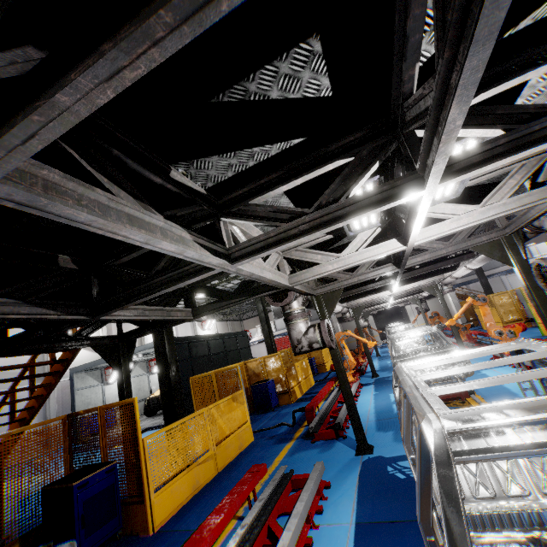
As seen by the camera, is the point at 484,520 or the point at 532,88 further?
the point at 532,88

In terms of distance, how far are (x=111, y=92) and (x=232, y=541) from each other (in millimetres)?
4594

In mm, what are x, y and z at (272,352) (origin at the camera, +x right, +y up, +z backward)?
(-68, -4191, -14500)

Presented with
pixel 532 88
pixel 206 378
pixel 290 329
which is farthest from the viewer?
pixel 206 378

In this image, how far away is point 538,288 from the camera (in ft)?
16.4

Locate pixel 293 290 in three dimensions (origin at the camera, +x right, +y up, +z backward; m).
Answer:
(0.37, -0.31, -5.08)

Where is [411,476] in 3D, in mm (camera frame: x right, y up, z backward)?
(2222, -3267, -4402)

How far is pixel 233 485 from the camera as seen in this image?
5.75m

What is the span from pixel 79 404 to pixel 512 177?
899 inches

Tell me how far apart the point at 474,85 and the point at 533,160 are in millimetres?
3631

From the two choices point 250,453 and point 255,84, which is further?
point 250,453

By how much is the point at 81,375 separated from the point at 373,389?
1820 cm

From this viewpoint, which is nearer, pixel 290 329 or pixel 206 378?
pixel 290 329

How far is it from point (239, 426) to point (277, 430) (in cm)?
144

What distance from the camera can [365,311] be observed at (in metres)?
21.1

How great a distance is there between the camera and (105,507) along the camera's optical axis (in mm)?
4785

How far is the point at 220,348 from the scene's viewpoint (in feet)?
65.7

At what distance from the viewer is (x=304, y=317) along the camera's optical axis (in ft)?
18.2

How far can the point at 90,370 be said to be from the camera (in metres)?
18.6

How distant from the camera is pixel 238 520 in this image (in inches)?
175

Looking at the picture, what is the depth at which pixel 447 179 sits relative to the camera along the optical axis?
7.33ft

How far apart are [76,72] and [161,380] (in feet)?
26.2

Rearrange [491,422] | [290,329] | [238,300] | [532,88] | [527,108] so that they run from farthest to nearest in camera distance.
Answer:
[290,329]
[238,300]
[532,88]
[527,108]
[491,422]
